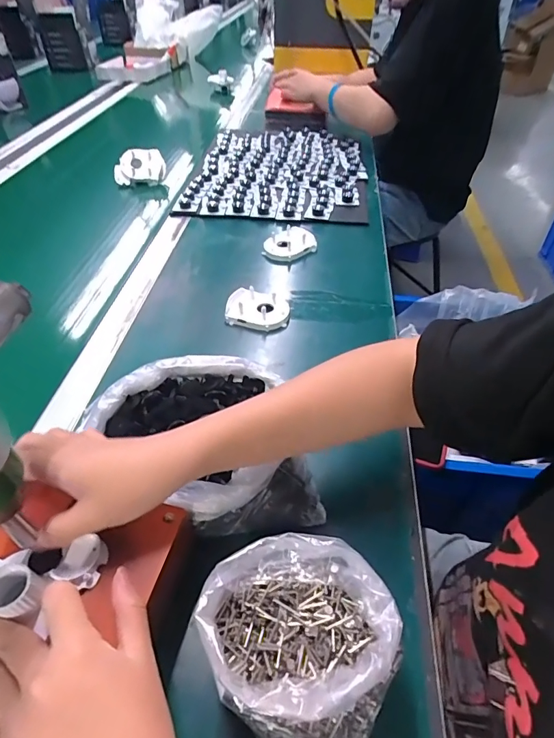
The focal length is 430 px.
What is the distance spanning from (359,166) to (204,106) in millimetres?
1108

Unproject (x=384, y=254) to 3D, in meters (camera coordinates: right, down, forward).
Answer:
(0.172, -0.184, 0.691)

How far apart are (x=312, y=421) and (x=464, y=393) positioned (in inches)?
4.43

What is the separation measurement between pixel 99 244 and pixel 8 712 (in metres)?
1.542

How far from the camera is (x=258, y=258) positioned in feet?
2.252

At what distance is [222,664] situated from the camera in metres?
0.237

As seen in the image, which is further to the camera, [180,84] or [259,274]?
[180,84]

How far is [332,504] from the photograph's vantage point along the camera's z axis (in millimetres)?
398

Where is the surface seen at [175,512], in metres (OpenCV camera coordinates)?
(-0.075, 0.106, 0.317)

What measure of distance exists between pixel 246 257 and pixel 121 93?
1023 mm

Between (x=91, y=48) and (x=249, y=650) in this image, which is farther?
(x=91, y=48)

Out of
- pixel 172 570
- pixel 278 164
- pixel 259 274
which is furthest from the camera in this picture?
pixel 278 164

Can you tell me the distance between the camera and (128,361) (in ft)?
1.735

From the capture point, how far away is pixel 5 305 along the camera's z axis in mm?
236

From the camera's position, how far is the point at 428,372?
0.321 metres

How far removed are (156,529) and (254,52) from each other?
6.572ft

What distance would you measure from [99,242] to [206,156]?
2.567 feet

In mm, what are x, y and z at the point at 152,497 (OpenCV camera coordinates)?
(-82, 85, 284)

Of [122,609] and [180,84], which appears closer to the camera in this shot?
[122,609]

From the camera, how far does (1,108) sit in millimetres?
1157

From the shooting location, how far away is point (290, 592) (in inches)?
11.26

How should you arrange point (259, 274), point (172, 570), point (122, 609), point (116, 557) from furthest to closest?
1. point (259, 274)
2. point (172, 570)
3. point (116, 557)
4. point (122, 609)

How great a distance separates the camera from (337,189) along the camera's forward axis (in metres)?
0.828
